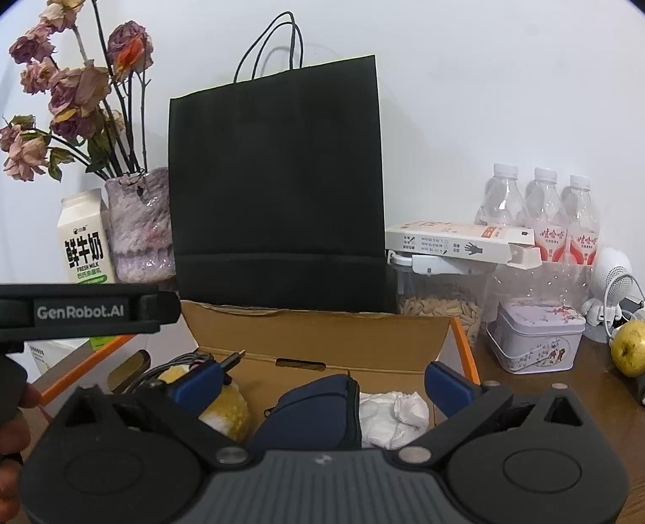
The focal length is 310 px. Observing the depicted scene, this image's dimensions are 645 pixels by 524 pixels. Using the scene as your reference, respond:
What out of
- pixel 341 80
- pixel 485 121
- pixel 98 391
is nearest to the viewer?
pixel 98 391

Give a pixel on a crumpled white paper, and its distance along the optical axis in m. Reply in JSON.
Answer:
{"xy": [393, 411], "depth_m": 0.211}

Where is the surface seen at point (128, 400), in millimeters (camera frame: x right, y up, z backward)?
(-57, -39, -71)

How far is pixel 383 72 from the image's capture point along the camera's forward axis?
35.4 cm

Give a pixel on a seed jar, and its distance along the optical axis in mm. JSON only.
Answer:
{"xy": [441, 306], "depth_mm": 317}

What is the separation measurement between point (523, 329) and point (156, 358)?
1.324 feet

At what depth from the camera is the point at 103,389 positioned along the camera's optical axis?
0.227m

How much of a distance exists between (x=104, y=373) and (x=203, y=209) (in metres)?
0.209

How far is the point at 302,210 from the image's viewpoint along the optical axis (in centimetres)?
31.0

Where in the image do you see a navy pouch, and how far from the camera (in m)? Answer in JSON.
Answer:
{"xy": [315, 411], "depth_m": 0.179}

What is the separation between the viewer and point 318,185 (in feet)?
0.981

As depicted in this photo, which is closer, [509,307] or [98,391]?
[98,391]

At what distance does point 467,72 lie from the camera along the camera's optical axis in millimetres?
328

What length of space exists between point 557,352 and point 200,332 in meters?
0.431

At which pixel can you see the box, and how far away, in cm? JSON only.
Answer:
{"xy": [315, 336], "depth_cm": 32.4}

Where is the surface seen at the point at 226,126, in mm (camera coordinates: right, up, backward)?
(-105, 151, -309)

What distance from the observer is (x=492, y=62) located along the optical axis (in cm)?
31.4

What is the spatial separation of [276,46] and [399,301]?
1.265 ft

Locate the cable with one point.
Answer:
(185, 360)

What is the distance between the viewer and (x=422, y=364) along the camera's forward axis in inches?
11.96

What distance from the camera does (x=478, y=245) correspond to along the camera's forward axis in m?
0.261

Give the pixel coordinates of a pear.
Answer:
(635, 348)

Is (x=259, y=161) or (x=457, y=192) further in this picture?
(x=457, y=192)
